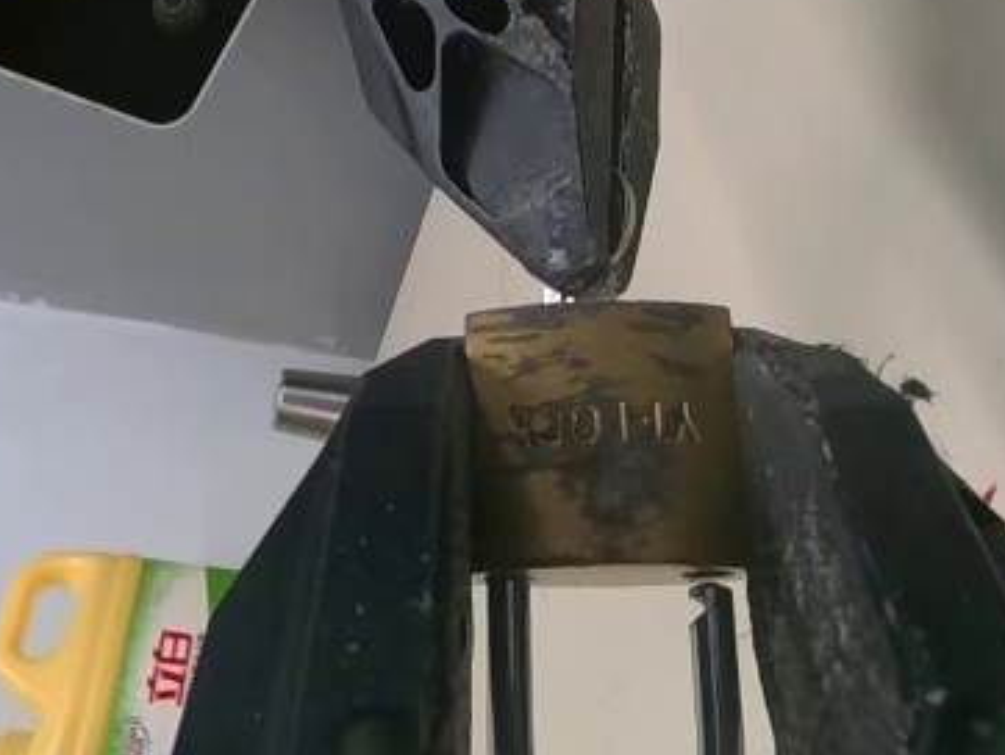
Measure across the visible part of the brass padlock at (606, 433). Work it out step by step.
Real size ~ 2.4 cm
Endpoints: (603, 302), (611, 572)
Size in the image = sqrt((611 - 603)**2 + (572 - 302)**2) = 270 px
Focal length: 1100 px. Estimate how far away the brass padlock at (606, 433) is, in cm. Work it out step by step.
Distance from the camera = focal length * real size / size in the image = 1100 * 2.4 / 270 = 9.8 cm
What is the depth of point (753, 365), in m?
0.09
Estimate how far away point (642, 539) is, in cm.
9.1
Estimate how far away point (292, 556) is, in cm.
7.1
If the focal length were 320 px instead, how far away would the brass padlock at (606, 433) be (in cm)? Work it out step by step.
Distance from the camera = focal length * real size / size in the image = 320 * 2.4 / 270 = 2.8 cm
